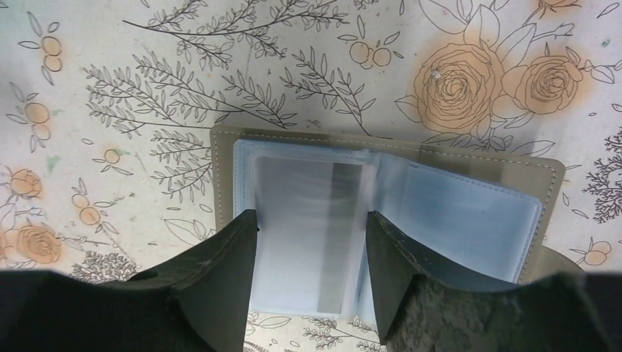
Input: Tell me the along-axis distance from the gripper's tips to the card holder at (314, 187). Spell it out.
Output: one centimetre
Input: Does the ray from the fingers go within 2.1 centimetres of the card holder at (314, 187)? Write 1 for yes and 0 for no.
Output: 1
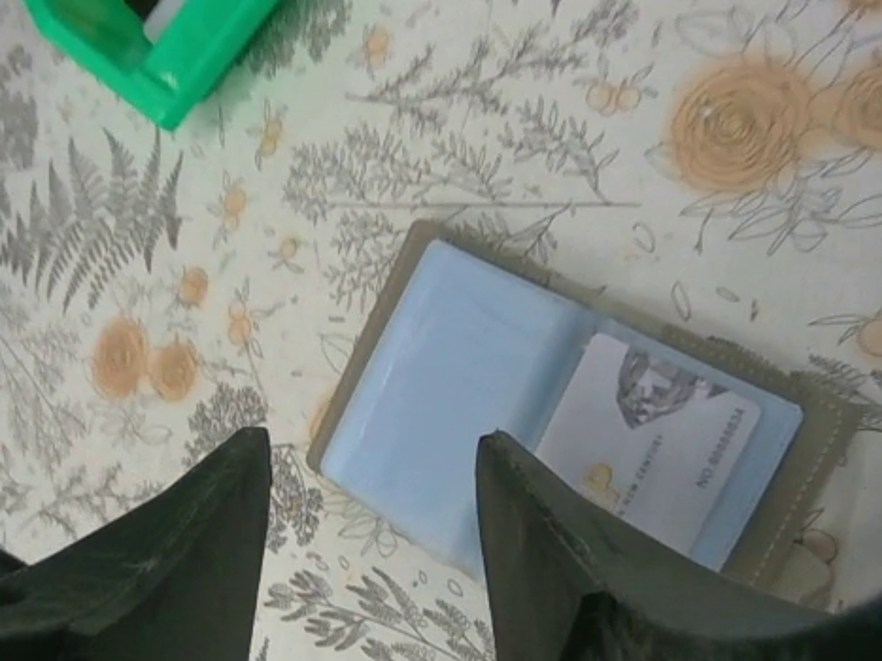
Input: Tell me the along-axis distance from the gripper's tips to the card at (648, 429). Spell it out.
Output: five centimetres
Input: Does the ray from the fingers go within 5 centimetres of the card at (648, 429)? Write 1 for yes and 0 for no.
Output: 0
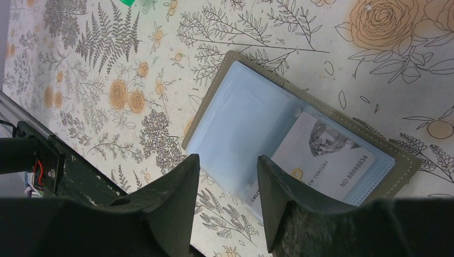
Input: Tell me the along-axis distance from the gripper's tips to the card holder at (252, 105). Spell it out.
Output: five centimetres
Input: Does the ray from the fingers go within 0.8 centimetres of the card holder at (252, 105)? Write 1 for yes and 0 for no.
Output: 0
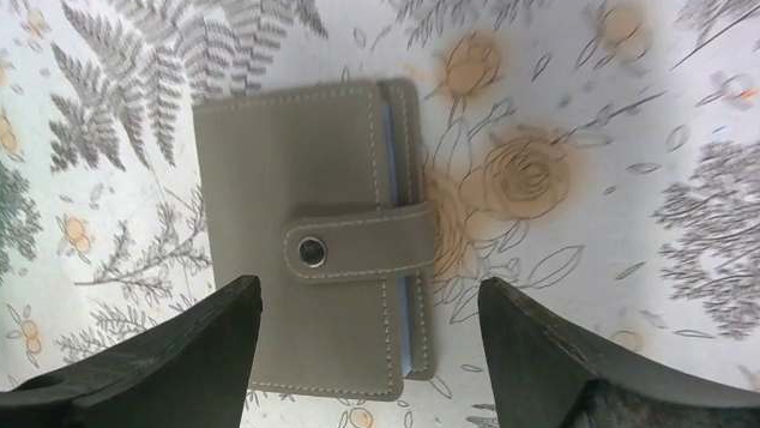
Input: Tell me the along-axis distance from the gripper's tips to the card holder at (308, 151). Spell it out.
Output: five centimetres
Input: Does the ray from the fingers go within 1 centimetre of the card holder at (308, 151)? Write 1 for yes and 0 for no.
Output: 0
